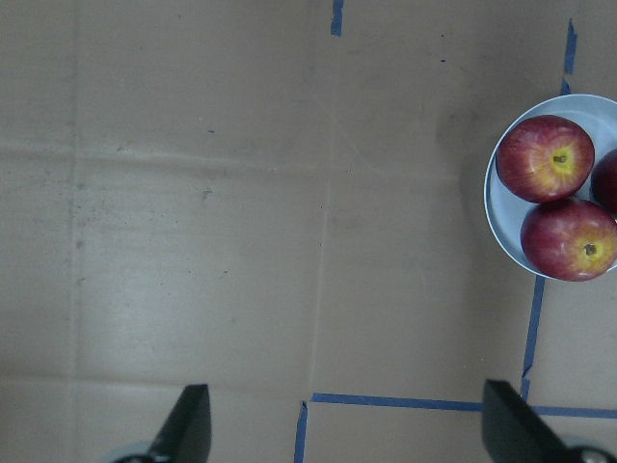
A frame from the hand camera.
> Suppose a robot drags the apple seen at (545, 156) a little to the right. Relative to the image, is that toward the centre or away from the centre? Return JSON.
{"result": "away from the centre"}
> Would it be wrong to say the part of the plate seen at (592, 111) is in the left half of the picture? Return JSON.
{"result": "yes"}
